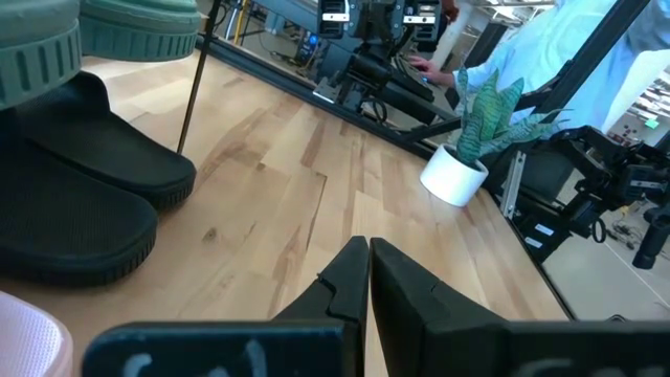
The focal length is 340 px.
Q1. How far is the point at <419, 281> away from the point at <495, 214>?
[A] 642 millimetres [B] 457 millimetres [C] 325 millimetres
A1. [A]

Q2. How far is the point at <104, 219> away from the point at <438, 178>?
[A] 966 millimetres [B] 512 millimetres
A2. [B]

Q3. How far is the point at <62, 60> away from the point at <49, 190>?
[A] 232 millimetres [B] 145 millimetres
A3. [B]

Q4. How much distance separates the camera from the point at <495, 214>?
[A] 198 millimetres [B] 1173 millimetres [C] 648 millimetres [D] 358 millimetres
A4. [C]

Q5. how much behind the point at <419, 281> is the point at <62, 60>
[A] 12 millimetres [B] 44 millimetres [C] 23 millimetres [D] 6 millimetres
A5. [B]

